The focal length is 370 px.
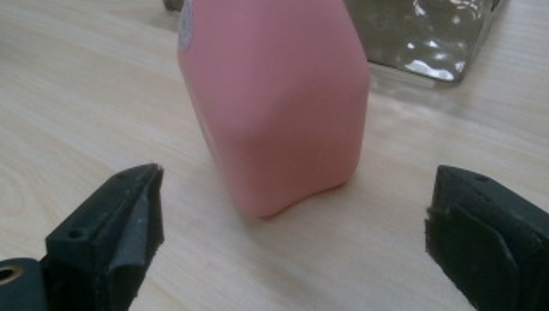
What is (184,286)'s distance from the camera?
16.2 cm

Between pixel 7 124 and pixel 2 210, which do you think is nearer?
pixel 2 210

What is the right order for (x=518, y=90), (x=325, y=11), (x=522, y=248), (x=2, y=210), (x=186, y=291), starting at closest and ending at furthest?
(x=522, y=248) < (x=325, y=11) < (x=186, y=291) < (x=2, y=210) < (x=518, y=90)

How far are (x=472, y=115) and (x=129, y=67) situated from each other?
0.777 ft

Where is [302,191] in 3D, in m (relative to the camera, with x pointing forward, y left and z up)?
(0.175, -0.013, -0.017)

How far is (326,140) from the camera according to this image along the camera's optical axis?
0.155 m

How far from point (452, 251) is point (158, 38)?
28.3 cm

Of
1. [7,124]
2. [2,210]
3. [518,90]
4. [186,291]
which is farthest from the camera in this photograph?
[7,124]

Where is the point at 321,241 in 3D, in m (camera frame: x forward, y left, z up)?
(0.172, -0.021, -0.039)

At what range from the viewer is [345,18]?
133 millimetres

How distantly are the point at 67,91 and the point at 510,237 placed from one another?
0.932ft

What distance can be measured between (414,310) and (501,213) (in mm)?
91

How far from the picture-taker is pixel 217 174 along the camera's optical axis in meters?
0.203

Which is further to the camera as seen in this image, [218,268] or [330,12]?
[218,268]

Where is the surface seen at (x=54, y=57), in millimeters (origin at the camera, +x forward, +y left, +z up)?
(302, 183, 81)

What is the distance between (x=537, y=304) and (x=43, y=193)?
224mm

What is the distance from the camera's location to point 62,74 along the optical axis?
0.931 feet

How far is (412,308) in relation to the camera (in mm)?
149

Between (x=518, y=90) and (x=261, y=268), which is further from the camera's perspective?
(x=518, y=90)

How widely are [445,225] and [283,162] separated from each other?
2.90 inches

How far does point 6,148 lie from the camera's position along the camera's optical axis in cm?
23.3

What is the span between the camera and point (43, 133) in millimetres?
240

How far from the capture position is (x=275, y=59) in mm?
123
